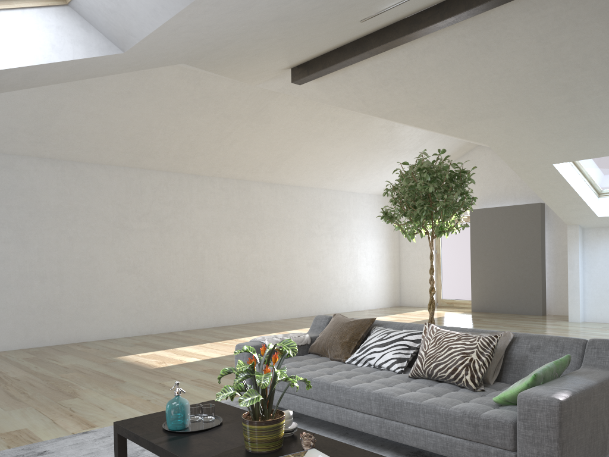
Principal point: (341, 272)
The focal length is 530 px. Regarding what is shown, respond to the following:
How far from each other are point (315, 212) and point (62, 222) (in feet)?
16.7

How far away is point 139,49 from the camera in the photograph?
3.32 m

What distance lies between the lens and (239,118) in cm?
820

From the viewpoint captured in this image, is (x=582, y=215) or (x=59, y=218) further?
(x=582, y=215)

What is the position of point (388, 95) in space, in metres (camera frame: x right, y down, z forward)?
(0.62, -2.33, 6.95)

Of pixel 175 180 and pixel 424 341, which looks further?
pixel 175 180

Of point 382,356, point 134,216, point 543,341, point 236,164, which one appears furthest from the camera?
point 236,164

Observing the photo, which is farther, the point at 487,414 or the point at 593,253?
the point at 593,253

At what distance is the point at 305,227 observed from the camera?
11.3 m

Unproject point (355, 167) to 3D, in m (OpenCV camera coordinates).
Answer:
(0.31, -2.19, 11.05)

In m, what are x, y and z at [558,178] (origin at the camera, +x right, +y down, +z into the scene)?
(3.25, -1.41, 7.90)

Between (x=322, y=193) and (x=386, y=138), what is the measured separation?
2078mm

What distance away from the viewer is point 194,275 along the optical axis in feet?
31.0

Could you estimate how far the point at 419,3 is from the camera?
4817mm

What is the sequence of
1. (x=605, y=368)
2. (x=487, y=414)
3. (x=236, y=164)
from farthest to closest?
(x=236, y=164) > (x=605, y=368) > (x=487, y=414)

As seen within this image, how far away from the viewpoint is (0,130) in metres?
6.93

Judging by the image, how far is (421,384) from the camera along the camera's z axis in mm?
3180

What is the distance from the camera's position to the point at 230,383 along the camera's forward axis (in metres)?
5.10

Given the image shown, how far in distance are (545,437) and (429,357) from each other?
995mm

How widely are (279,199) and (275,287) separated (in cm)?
179

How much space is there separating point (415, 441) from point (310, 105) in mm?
6664

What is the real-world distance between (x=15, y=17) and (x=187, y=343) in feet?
18.1

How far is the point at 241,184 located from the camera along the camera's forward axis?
399 inches
